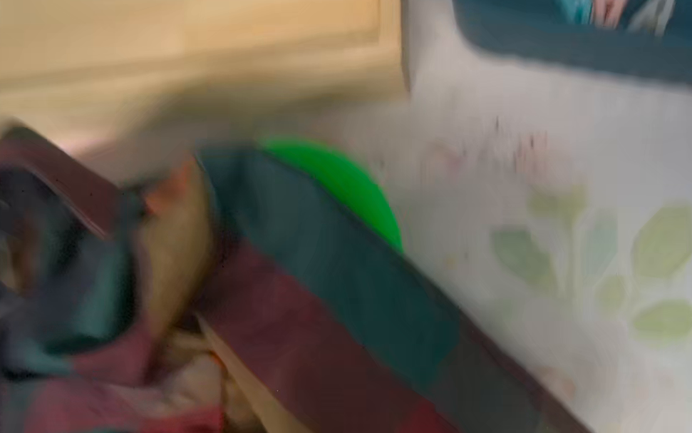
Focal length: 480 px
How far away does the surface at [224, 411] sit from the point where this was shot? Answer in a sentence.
The picture puts the surface at [224, 411] at a depth of 184 mm.
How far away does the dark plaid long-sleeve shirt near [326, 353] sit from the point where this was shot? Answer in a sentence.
The picture puts the dark plaid long-sleeve shirt near [326, 353] at a depth of 185 mm.
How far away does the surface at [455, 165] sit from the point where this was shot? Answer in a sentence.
The picture puts the surface at [455, 165] at a depth of 338 mm.
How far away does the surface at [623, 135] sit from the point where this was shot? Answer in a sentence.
The picture puts the surface at [623, 135] at a depth of 321 mm.
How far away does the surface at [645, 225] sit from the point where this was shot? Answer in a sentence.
The picture puts the surface at [645, 225] at a depth of 305 mm.
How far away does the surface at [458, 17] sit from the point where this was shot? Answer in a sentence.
The picture puts the surface at [458, 17] at a depth of 329 mm.
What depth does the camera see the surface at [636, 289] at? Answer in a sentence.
The range from the camera to the surface at [636, 289] is 296 mm.
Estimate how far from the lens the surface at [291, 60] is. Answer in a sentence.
The surface at [291, 60] lies at roughly 335 mm from the camera.
